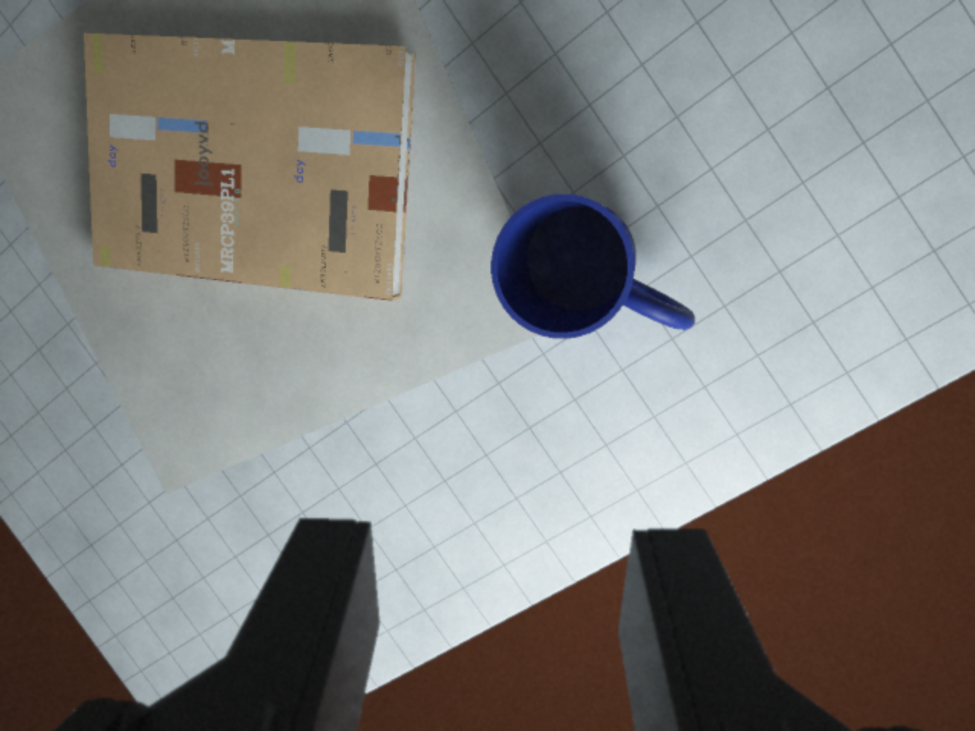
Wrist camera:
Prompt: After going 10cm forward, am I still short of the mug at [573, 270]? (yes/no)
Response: yes

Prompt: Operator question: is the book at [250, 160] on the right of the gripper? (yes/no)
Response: no

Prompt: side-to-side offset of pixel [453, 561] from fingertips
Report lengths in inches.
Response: left by 1.3in

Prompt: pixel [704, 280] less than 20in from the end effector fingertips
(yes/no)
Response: yes

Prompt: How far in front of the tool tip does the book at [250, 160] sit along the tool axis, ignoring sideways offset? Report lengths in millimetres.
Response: approx. 338mm

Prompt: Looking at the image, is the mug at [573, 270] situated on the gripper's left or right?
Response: right

